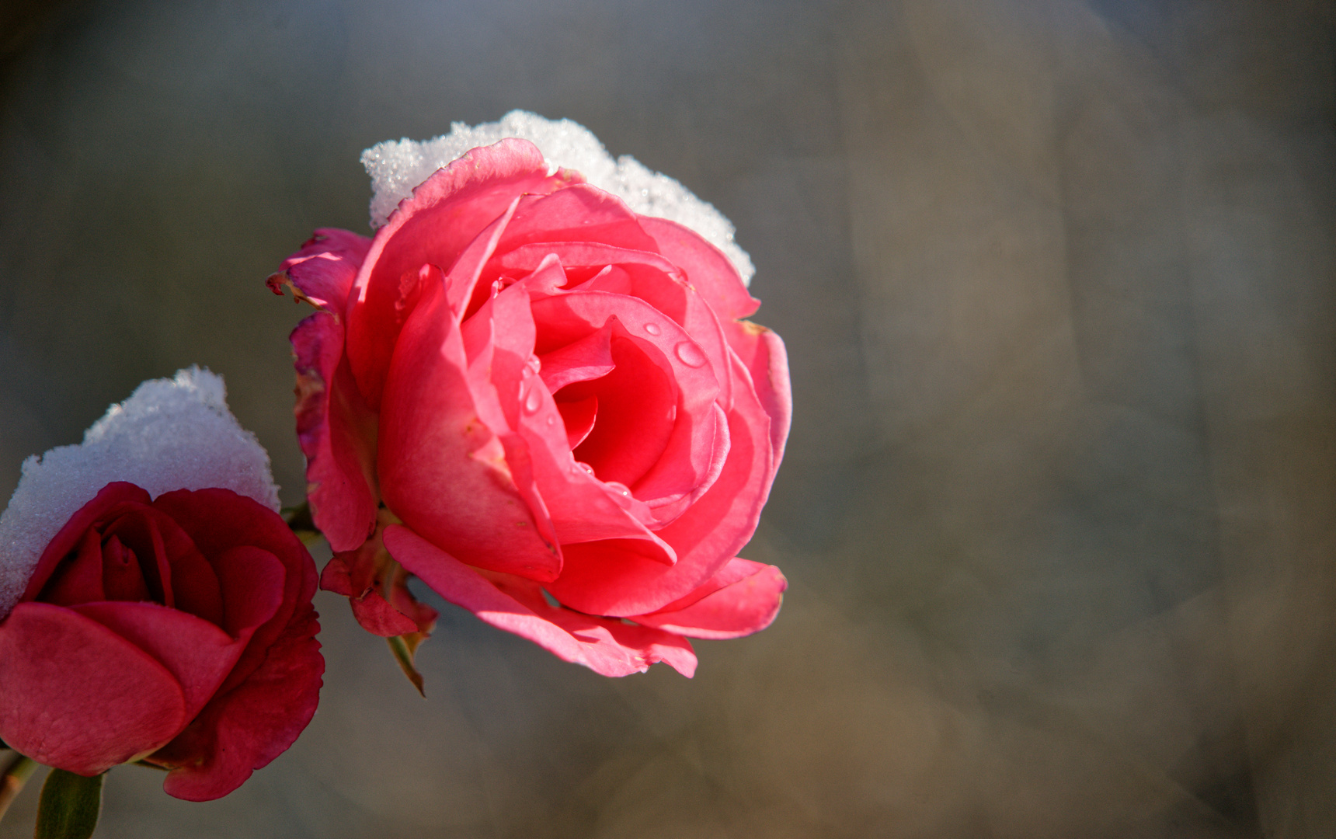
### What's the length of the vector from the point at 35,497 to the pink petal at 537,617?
7.3cm

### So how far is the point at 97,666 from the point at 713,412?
7.8cm

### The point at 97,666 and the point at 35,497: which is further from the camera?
The point at 35,497

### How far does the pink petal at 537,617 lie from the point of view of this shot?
11.3cm

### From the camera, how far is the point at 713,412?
12.7cm

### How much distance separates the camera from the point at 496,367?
11.3cm

